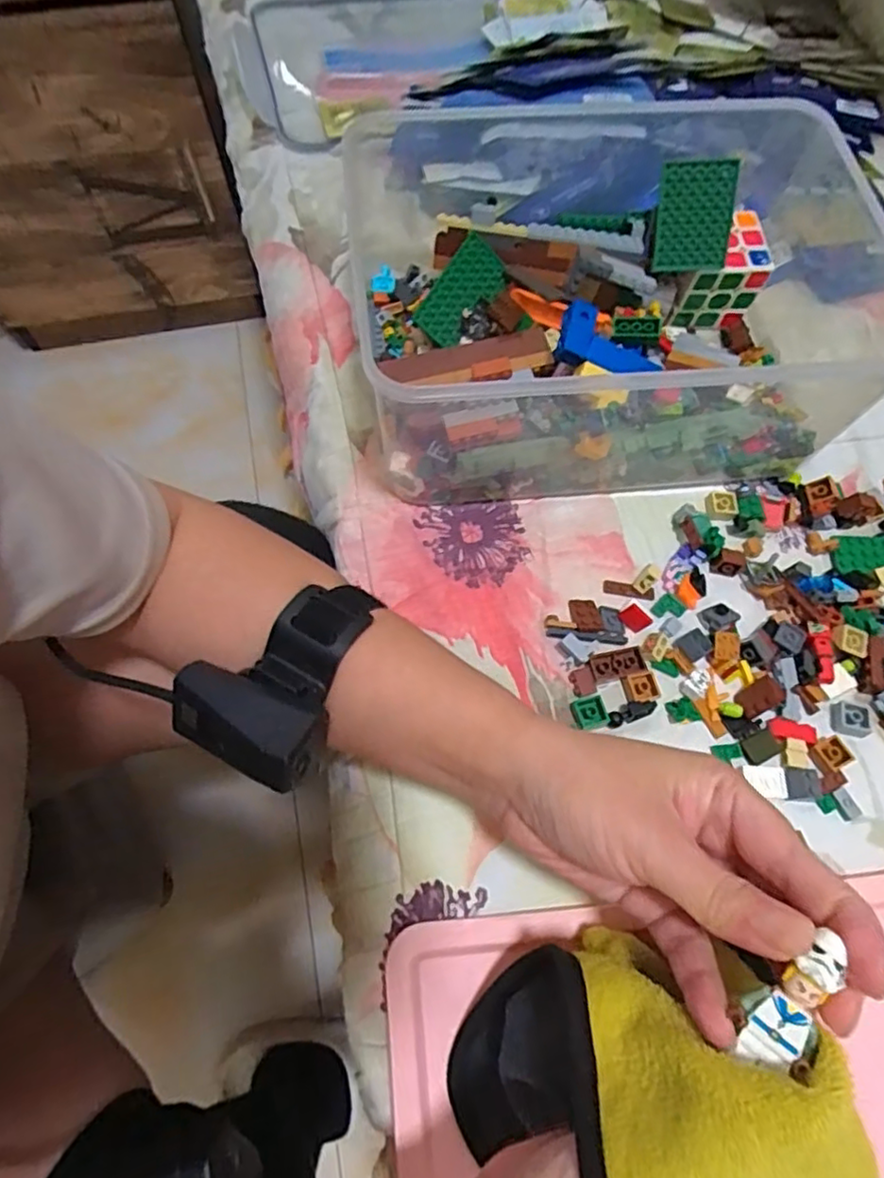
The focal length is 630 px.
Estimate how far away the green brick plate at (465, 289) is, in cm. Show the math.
Edge pixels: (493, 250), (430, 341)
True span ≈ 7.8 cm
Span in the image = sqrt((493 - 430)^2 + (341 - 250)^2) = 111 px
Depth = focal length * true span / span in the image = 630 * 7.8 / 111 = 44.3 cm
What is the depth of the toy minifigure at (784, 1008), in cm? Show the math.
Edge pixels: (833, 931), (737, 1057)
True span ≈ 4.8 cm
Span in the image = sqrt((833 - 737)^2 + (1057 - 931)^2) = 158 px
Depth = focal length * true span / span in the image = 630 * 4.8 / 158 = 19.1 cm
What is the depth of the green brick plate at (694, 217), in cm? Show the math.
Edge pixels: (700, 160), (685, 274)
True span ≈ 7.7 cm
Span in the image = sqrt((700 - 685)^2 + (274 - 160)^2) = 115 px
Depth = focal length * true span / span in the image = 630 * 7.7 / 115 = 42.2 cm
